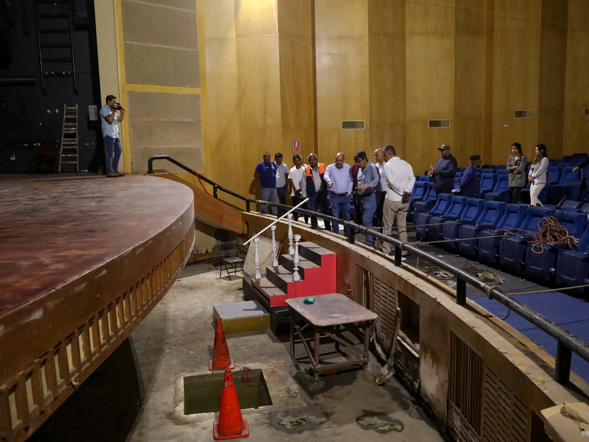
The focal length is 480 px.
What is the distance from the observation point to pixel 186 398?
4918 millimetres

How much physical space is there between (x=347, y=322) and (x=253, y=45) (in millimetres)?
9303

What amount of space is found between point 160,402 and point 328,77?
10.1 m

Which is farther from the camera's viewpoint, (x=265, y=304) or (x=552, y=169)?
(x=552, y=169)

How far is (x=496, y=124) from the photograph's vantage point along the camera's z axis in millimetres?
14765

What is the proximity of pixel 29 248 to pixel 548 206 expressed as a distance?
7.94m

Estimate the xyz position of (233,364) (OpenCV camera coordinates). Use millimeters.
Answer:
(-700, 1639, 5477)

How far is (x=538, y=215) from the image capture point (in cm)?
680

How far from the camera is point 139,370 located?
5512mm

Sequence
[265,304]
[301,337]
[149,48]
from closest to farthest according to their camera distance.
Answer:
[301,337]
[265,304]
[149,48]

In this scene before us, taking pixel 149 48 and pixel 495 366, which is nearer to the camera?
pixel 495 366

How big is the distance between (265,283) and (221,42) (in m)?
6.97

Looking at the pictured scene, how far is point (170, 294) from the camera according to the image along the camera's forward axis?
28.5 feet

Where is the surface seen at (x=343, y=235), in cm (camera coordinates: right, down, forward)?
(75, 23, 732)

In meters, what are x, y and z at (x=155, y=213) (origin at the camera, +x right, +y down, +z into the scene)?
(-0.93, -0.05, 3.20)

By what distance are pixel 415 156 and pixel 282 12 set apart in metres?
5.50

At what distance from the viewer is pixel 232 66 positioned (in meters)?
11.8

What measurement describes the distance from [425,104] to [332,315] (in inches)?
420

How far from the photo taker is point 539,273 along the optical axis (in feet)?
19.3

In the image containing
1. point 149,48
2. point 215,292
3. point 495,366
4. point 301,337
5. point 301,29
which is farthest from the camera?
point 301,29

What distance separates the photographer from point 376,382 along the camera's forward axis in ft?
16.4

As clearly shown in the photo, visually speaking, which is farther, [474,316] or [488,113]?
[488,113]

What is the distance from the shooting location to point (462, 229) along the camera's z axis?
7.66 m
